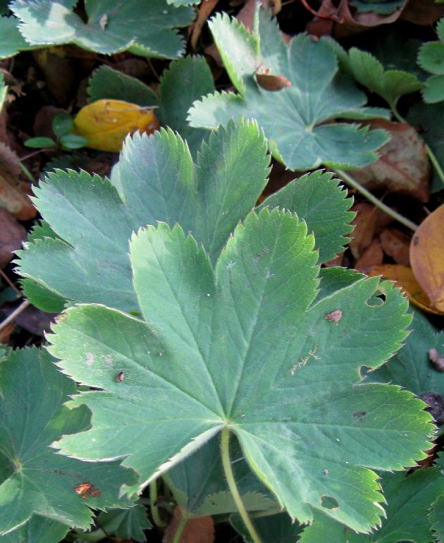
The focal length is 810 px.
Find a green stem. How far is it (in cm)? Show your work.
Pixel: (376, 200)
Endpoints: (335, 170), (415, 230)
Span in the image = √((415 - 335)² + (230 - 170)²) = 100 px
Actual span ≈ 3.4 cm
Distance from the camera = focal length × actual span / span in the image = 810 × 3.4 / 100 = 27.5 cm
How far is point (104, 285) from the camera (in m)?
0.222
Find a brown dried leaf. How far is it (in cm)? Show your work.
Pixel: (399, 163)
Endpoints: (392, 122), (403, 193)
Span in the image = √((403 - 392)² + (193 - 122)²) = 72 px
Actual span ≈ 2.5 cm
Distance from the camera = focal length × actual span / span in the image = 810 × 2.5 / 72 = 28.1 cm
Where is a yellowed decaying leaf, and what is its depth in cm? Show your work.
Pixel: (112, 123)
Endpoints: (74, 127), (156, 118)
Span in the image = √((156 - 74)² + (127 - 118)²) = 82 px
Actual span ≈ 2.8 cm
Distance from the camera = focal length × actual span / span in the image = 810 × 2.8 / 82 = 27.7 cm
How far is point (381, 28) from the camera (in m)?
0.288
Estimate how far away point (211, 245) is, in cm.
22.5
